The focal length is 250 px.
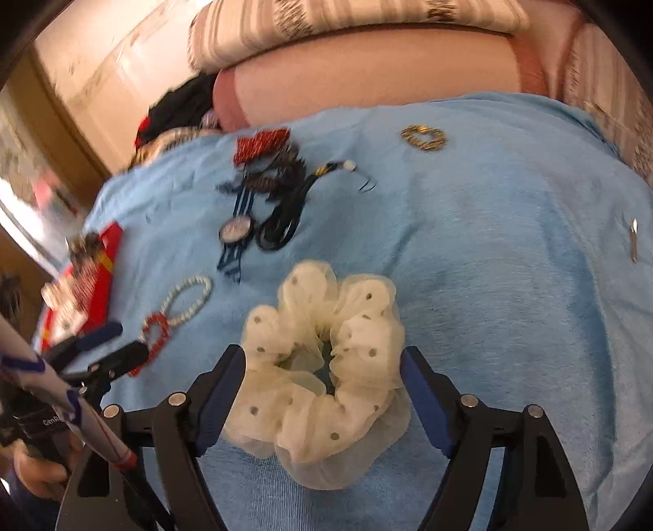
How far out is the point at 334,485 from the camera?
92mm

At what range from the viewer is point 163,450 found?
0.046 meters

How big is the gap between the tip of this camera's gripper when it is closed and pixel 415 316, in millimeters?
66

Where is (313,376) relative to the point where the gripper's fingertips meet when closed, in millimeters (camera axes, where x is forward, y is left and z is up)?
(1, 6, -15)

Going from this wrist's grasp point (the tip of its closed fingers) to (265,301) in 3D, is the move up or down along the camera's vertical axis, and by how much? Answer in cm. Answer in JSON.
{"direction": "up", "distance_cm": 2.2}

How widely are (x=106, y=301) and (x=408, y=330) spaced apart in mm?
377

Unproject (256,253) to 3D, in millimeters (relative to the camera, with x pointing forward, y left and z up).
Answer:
(231, 62, 27)

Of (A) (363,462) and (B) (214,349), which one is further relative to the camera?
(B) (214,349)

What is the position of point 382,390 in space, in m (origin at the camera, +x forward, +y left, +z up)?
(0.107, -0.028, -0.050)

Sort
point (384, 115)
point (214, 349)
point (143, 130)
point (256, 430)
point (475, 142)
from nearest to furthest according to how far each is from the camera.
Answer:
1. point (256, 430)
2. point (214, 349)
3. point (475, 142)
4. point (384, 115)
5. point (143, 130)

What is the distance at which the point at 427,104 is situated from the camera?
33.7cm

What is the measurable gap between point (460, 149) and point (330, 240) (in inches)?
7.99

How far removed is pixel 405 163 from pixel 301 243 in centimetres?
15.0

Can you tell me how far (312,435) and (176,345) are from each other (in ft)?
0.534

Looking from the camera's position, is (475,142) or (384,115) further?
(384,115)

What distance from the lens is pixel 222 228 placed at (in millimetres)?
254

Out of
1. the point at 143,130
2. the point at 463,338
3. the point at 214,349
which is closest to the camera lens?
the point at 463,338

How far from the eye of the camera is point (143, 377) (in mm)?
181

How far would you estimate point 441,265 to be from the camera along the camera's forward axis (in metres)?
0.168

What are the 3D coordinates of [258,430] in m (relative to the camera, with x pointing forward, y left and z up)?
(0.099, 0.030, -0.069)

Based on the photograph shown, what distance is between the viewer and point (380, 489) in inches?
3.88

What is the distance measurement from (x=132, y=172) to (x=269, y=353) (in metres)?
0.769

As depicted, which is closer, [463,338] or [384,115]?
[463,338]

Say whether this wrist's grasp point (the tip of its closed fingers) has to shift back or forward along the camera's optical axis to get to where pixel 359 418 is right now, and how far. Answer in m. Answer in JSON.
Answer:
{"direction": "back", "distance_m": 0.031}

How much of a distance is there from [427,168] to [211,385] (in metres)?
0.266

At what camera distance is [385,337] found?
11.6cm

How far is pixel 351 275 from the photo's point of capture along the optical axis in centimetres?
18.5
